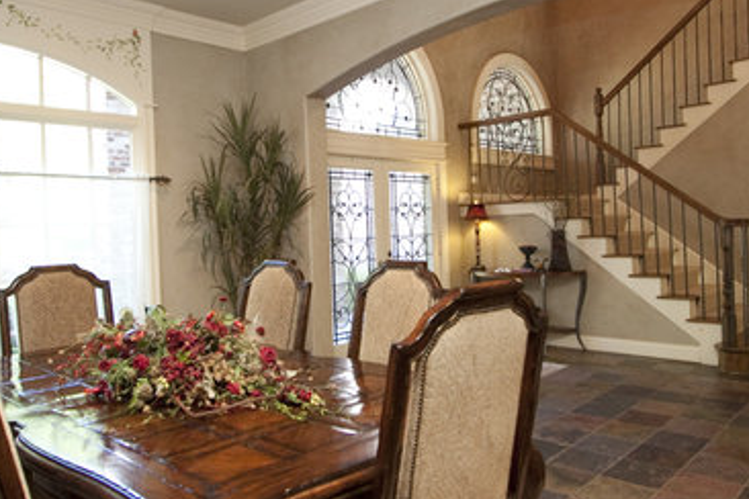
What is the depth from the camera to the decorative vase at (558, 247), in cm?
553.1
